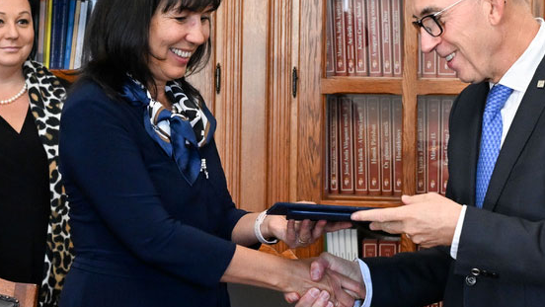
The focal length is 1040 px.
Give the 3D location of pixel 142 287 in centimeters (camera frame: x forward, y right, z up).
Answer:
(202, -25, -26)

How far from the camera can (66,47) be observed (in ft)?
12.1

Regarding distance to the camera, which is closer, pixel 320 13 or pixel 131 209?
pixel 131 209

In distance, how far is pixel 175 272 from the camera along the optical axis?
1962mm

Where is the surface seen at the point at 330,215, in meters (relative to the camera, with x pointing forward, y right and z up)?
(1.90, 0.11, -0.11)

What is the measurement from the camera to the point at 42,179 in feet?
9.70

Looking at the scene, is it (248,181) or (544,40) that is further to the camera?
(248,181)

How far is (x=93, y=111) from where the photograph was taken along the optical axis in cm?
195

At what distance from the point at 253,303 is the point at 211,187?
529 millimetres

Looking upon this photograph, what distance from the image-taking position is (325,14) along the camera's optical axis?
3511mm

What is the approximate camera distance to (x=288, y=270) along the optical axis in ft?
7.19

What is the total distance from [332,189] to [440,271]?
53.5 inches

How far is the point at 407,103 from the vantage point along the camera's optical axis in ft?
11.4

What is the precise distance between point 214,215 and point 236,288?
1.48 feet

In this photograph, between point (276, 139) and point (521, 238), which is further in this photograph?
point (276, 139)

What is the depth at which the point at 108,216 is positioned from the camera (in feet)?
6.43

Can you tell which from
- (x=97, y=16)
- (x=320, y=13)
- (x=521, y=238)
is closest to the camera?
(x=521, y=238)

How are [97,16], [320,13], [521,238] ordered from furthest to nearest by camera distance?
[320,13]
[97,16]
[521,238]

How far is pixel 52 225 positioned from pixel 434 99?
4.42ft

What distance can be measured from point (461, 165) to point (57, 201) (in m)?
1.35

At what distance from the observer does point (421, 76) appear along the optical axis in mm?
3495

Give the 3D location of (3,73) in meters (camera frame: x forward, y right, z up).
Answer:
(3.09, -0.79, 0.23)

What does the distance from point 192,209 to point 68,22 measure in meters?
1.77
